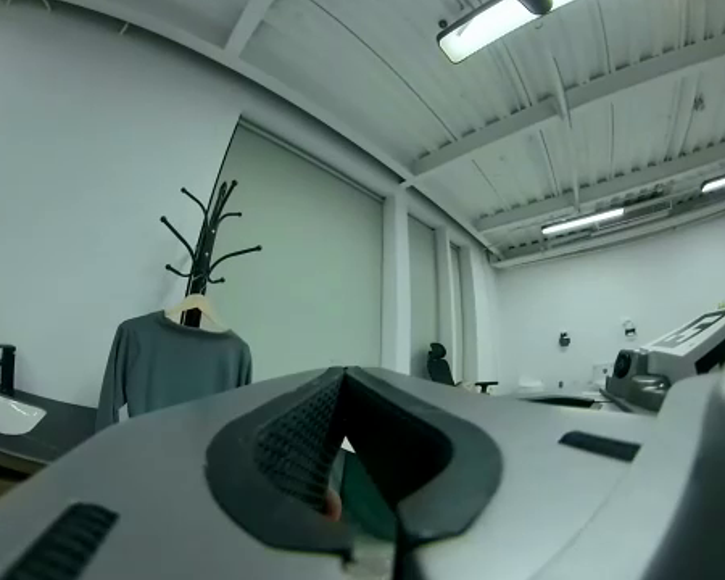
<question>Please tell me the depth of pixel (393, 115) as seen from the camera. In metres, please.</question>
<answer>1.744</answer>
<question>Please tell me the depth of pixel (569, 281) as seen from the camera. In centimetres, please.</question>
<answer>388.1</answer>
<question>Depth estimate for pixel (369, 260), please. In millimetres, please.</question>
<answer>2212</answer>
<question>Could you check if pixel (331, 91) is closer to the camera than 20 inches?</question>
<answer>Nope.</answer>
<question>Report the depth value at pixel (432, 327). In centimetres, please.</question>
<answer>283.0</answer>
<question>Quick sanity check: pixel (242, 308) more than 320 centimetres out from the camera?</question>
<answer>Nope.</answer>
